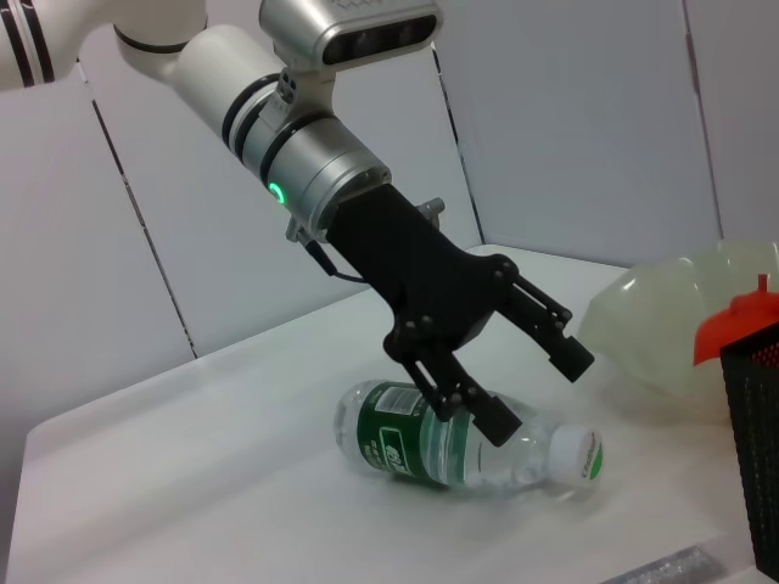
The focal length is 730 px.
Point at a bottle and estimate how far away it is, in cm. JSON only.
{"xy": [387, 431], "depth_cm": 45.4}
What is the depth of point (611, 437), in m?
0.47
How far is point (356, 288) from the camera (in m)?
0.94
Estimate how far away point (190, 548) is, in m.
0.48
